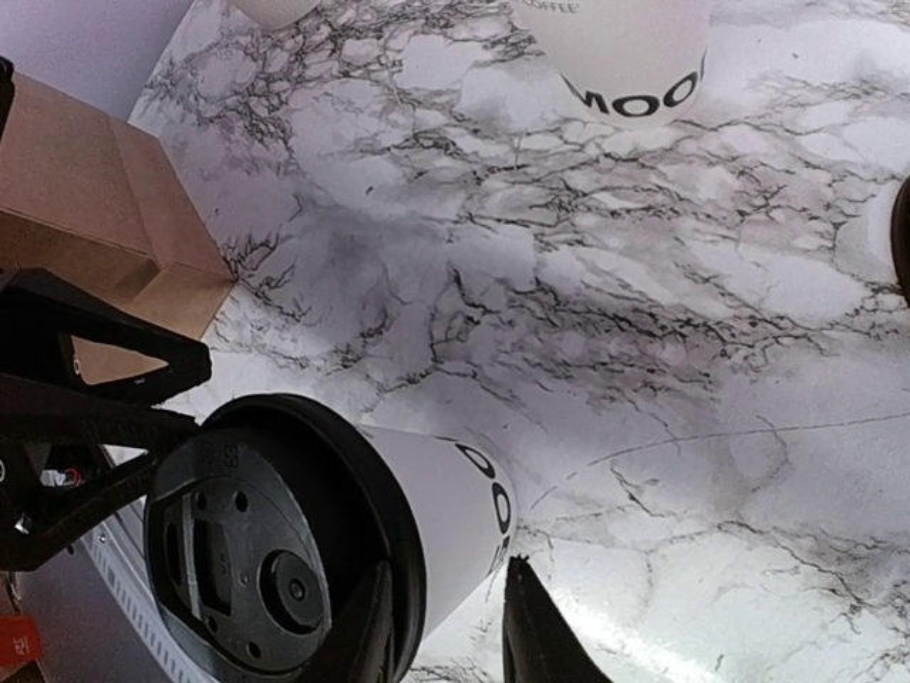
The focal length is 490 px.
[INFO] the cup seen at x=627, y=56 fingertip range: 17 cm
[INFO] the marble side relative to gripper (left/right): Right
